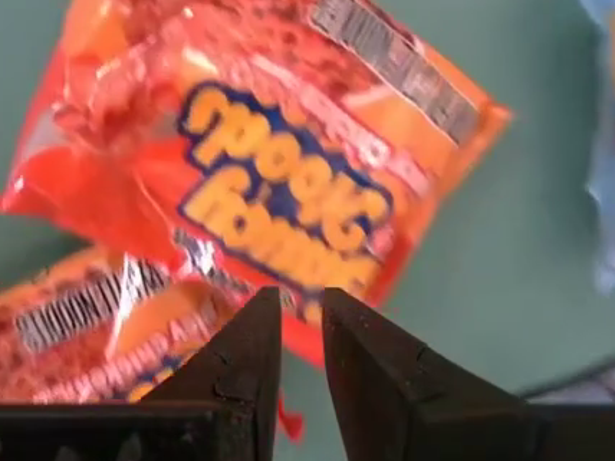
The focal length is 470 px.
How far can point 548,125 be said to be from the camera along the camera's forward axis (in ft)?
0.635

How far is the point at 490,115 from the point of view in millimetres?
168

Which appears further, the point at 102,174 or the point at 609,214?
the point at 609,214

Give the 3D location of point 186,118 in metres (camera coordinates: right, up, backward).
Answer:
(-0.037, 0.034, -0.137)

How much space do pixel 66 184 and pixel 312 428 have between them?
186mm

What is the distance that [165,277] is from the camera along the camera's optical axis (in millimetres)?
164

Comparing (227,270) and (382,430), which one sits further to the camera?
(227,270)

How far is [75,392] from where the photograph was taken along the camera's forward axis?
0.556ft

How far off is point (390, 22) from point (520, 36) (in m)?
0.059

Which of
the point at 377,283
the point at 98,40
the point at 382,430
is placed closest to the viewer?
the point at 382,430

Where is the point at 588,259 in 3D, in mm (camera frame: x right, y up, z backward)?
(127, -13, -225)

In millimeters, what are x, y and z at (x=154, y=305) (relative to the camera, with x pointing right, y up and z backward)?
(-56, -28, -166)

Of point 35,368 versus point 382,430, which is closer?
point 382,430

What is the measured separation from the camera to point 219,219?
0.145 m

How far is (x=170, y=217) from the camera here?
5.65 inches

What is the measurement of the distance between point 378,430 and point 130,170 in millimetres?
106

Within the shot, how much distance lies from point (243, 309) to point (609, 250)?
0.550 ft

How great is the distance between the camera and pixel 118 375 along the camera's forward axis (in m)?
0.170

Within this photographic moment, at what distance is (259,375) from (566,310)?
218 mm

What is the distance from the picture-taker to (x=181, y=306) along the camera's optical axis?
168 mm

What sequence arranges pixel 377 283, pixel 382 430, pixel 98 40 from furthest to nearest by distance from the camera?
pixel 377 283 > pixel 98 40 > pixel 382 430

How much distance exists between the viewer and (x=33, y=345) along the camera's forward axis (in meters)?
0.166

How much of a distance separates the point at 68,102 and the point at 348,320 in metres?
0.102
